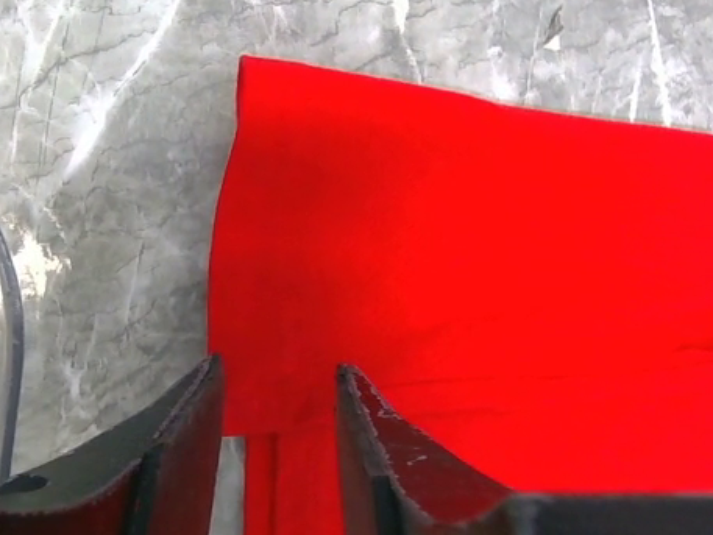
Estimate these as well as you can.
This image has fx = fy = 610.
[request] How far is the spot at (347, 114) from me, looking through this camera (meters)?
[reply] About 0.187 m.
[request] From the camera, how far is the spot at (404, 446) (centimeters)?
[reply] Depth: 9.2 cm.
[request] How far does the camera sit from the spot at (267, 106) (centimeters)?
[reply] Roughly 18.0 cm from the viewpoint.
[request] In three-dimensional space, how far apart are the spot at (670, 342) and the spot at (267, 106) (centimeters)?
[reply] About 17.3 cm apart.
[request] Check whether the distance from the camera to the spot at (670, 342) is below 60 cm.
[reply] Yes.
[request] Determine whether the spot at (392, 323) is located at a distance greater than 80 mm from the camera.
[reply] Yes.
